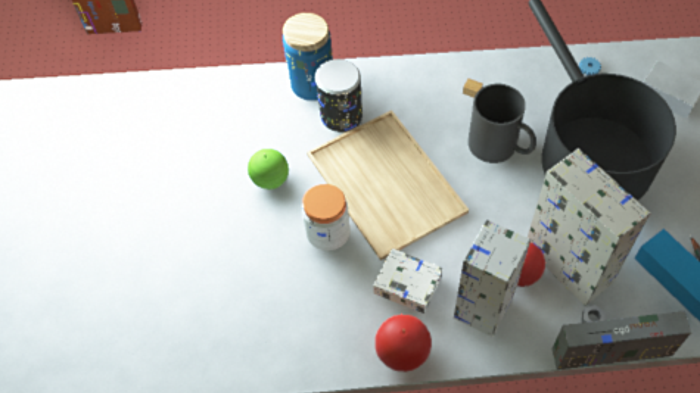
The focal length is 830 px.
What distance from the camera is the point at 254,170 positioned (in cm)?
136.1

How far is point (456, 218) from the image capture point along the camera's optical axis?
1.356 m

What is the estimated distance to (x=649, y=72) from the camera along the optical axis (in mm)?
1465

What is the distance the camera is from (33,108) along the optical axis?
151.3 centimetres

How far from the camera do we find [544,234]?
1.250 metres

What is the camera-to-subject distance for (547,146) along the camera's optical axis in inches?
53.45

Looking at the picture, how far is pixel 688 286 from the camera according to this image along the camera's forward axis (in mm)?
1232

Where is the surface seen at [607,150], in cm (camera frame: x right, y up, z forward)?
(44.6, 8.0, 141.7)

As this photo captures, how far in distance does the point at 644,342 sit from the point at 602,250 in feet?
0.493

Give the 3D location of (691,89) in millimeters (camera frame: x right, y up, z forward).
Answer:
(602, 190, 1442)

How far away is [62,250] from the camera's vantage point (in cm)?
135.7

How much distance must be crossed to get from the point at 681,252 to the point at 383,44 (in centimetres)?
145.3

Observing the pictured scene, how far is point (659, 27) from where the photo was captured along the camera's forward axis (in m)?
2.552

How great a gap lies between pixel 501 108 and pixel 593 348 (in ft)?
1.517

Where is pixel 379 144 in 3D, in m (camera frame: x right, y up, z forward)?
(0.052, 0.088, 1.442)

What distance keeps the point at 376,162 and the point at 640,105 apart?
0.456m
